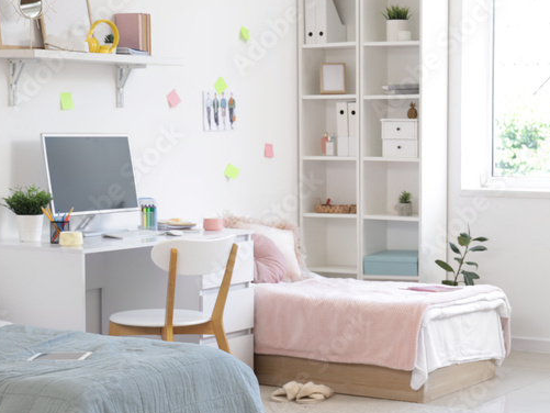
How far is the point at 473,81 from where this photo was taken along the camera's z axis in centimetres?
593

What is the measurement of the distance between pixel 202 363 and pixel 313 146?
2.79 metres

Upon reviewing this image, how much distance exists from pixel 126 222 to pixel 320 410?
1.22 meters

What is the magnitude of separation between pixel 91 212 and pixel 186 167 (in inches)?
31.5

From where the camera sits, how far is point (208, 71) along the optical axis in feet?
17.7

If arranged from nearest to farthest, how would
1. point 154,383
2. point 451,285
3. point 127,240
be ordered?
point 154,383, point 127,240, point 451,285

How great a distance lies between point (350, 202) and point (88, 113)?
1883 millimetres

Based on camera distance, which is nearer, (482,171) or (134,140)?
(134,140)

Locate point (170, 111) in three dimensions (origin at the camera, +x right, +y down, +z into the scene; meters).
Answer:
(-0.49, -0.44, 5.17)

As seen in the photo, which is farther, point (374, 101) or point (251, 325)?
point (374, 101)

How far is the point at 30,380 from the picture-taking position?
123 inches

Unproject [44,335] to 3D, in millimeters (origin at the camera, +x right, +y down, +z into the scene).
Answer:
(-778, 437, 3748)

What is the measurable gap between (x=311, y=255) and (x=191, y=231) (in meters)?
1.37

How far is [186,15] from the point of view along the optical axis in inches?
207

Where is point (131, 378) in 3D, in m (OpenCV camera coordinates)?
(-0.42, 0.50, 3.19)

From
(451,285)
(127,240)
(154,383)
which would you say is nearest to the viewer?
(154,383)

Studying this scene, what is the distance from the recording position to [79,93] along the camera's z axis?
4.69 m

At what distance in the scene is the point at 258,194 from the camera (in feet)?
18.9

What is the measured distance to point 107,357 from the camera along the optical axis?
3398mm

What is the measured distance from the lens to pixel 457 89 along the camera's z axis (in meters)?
5.83

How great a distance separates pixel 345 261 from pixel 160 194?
147 cm

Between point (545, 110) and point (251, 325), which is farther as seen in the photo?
point (545, 110)

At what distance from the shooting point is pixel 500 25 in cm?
594
